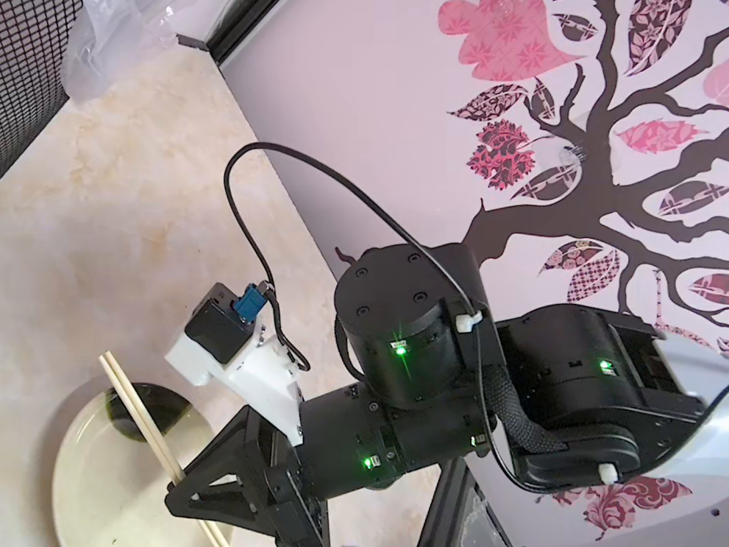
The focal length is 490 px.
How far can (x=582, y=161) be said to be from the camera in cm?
74.9

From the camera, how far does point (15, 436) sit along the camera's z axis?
0.886ft

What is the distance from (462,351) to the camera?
0.821 feet

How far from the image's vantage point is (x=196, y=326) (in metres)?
0.262

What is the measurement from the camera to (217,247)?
551 millimetres

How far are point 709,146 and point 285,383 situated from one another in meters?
0.654

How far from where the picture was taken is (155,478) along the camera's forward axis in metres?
0.340

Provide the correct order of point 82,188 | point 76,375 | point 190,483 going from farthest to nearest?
point 82,188, point 76,375, point 190,483

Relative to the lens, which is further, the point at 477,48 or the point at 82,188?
the point at 477,48

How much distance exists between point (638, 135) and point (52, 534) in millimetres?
769

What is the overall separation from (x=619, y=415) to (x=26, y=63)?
30.0cm

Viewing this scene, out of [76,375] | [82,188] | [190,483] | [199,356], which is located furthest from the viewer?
[82,188]

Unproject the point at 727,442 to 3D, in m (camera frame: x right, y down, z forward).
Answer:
(0.174, 0.080, 0.282)

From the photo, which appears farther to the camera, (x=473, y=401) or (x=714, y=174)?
(x=714, y=174)

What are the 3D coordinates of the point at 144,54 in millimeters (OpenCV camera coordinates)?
(-90, -84, 193)

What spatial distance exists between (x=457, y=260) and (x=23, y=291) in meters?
0.298

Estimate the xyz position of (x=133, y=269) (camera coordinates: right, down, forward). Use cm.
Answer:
(-21.3, -0.4, 42.2)

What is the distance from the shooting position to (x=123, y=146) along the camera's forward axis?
490 mm

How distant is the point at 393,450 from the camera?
284 mm

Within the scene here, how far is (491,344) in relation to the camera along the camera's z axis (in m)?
0.250

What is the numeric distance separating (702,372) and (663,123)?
510 millimetres

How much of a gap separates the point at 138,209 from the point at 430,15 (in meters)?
0.517

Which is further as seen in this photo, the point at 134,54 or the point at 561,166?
the point at 561,166
